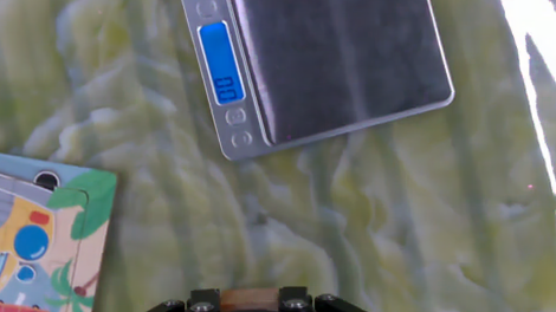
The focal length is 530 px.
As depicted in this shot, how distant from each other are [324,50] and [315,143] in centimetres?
5.1

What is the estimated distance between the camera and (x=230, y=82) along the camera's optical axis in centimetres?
28.7

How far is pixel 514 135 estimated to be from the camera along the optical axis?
0.996ft

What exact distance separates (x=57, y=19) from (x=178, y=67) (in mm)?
72

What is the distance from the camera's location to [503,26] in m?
0.30

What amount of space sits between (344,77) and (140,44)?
115mm

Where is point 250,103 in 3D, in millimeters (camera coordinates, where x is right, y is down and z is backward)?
(-15, -28, -287)

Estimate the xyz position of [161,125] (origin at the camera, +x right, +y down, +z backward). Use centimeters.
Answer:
(-6.5, -1.7, -29.6)

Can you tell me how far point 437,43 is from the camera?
0.29 metres

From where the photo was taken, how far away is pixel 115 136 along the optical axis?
0.967 ft

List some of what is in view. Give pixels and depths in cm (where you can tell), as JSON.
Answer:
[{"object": "scale", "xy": [325, 41], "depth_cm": 28.7}, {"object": "tiny tan-orange cube", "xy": [249, 297]}]

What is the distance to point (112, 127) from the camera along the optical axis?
295 mm

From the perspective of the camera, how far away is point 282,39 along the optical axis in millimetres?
286

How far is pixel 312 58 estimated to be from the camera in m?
0.29

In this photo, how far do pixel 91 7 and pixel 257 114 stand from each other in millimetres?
111
